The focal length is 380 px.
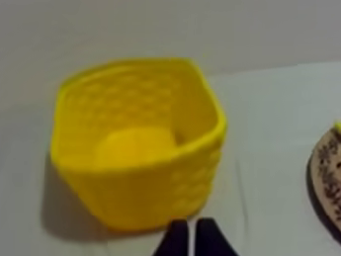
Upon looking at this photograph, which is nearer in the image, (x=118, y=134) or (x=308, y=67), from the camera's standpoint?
(x=118, y=134)

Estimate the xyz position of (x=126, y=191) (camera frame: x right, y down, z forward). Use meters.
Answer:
(-0.044, 0.063, 0.375)

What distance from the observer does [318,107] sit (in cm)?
61.9

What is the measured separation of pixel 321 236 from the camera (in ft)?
1.310

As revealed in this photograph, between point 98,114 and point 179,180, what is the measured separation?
22.4 centimetres

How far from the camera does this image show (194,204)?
0.428 m

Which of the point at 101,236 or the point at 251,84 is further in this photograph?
the point at 251,84

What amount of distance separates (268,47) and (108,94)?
1.106 ft

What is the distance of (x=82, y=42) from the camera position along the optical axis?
66.1 cm

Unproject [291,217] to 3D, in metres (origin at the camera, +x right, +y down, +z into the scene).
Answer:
(0.143, 0.105, 0.431)

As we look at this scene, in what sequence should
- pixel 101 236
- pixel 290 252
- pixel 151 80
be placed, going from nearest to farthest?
pixel 290 252 < pixel 101 236 < pixel 151 80

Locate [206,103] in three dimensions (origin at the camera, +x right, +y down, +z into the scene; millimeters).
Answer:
(44, -30, 458)

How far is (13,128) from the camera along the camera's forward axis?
654 mm

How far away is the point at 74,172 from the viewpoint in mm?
366

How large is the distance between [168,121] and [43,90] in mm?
264

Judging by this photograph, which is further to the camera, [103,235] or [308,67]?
[308,67]

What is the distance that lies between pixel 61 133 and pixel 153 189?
14.0cm

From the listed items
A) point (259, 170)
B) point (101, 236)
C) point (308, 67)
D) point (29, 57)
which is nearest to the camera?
point (101, 236)

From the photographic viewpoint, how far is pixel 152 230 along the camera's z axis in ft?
1.430

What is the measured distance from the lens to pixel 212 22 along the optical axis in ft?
2.222

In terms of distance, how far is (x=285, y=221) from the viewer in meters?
0.427

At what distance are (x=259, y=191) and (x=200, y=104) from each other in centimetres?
13.4

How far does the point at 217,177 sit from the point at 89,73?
0.757 ft
